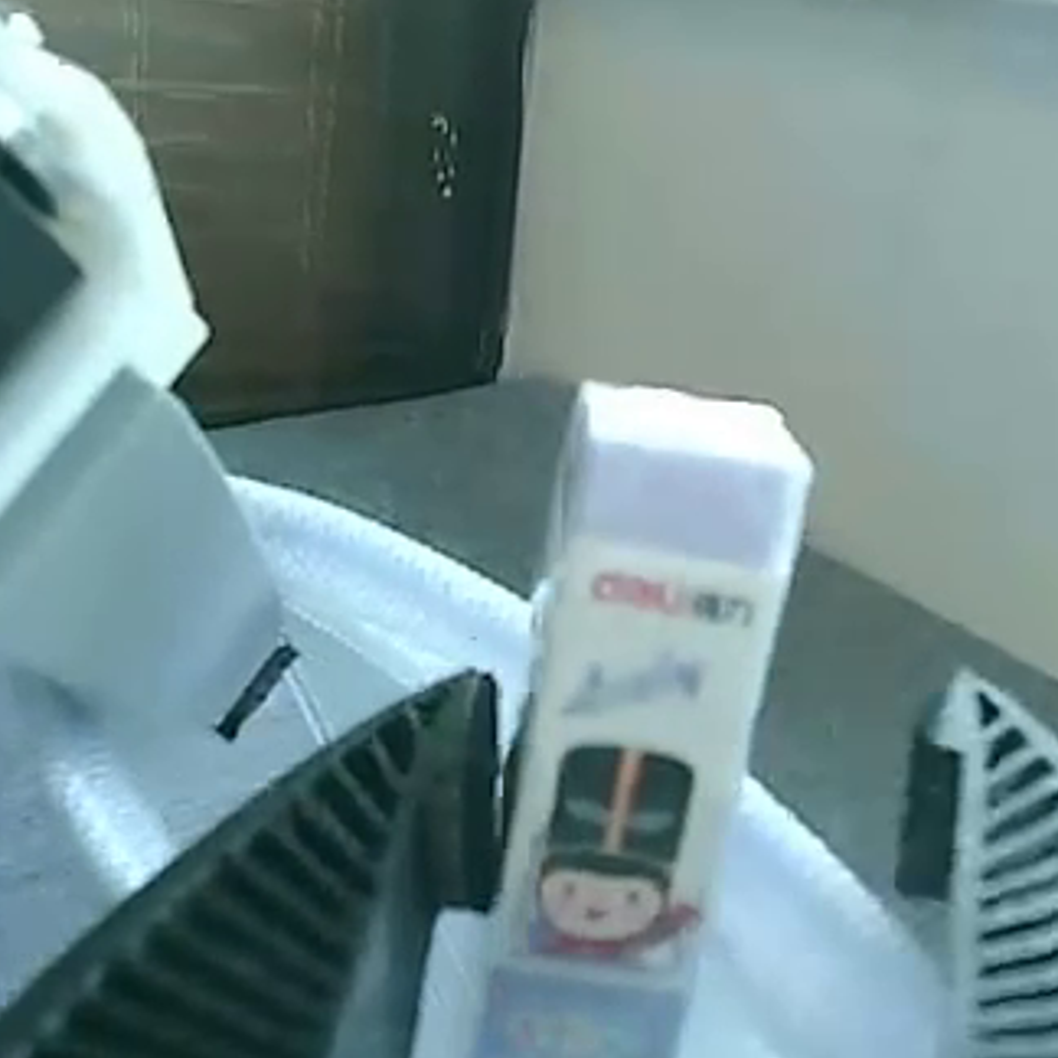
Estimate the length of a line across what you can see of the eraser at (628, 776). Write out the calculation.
Physical size ≈ 1.8 cm
Edge pixels: (519, 754), (737, 798)
Apparent size = √((737 − 519)² + (798 − 754)²) = 222 px
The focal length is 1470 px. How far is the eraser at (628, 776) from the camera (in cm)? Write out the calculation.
Distance = focal length × physical size / apparent size = 1470 × 1.8 / 222 = 11.9 cm
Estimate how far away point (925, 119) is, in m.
0.549
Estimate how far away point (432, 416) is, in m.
0.738
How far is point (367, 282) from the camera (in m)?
0.728
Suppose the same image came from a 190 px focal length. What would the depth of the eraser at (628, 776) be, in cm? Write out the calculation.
Distance = focal length × physical size / apparent size = 190 × 1.8 / 222 = 1.5 cm
